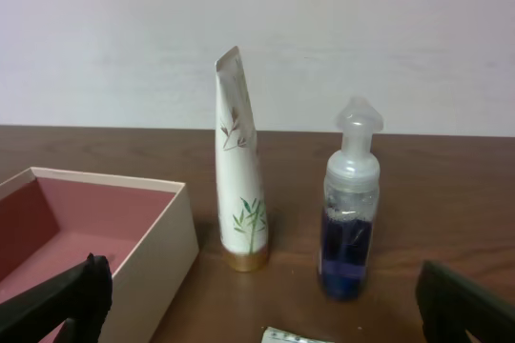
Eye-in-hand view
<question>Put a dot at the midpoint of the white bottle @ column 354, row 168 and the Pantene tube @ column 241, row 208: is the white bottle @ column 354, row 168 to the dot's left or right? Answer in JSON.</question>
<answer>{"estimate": "right"}</answer>
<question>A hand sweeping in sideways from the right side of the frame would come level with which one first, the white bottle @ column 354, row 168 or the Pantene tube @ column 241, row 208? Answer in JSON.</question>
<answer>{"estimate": "the white bottle"}</answer>
